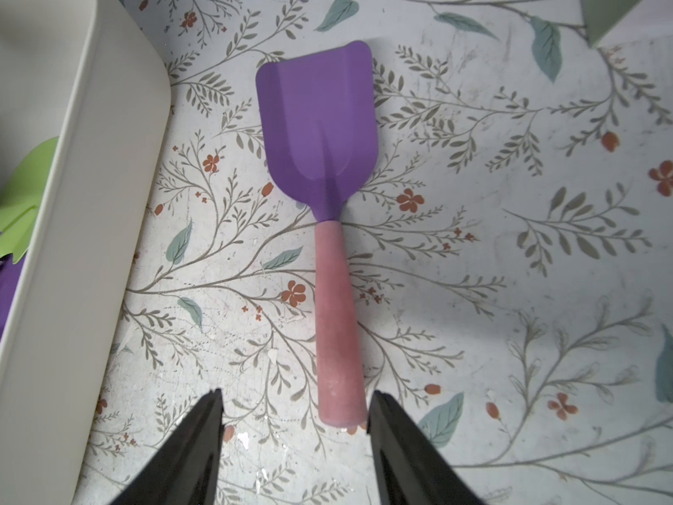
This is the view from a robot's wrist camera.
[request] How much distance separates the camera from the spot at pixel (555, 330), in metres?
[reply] 0.170 metres
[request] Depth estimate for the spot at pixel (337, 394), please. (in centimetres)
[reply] 14.3 centimetres
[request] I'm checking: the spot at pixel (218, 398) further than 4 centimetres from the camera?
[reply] yes
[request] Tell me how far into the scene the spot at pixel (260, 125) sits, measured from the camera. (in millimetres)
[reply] 194 millimetres
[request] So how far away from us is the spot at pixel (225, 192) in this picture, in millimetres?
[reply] 191 millimetres
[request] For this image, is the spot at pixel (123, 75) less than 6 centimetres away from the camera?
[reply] no
